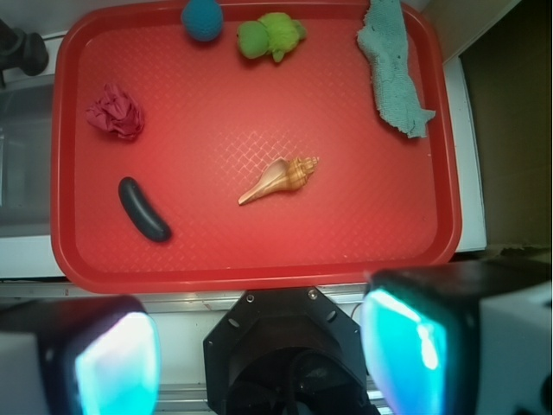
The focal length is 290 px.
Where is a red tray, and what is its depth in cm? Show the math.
Location: (259, 269)
Opposite edges: (52, 150), (451, 137)
Apparent span = sqrt((451 - 52)^2 + (150 - 137)^2) = 399 px
Actual span: about 40.5 cm
Depth = focal length * actual span / apparent span = 290 * 40.5 / 399 = 29.4 cm
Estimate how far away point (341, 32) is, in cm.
30.3
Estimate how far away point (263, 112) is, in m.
0.295
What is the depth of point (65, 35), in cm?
28.3
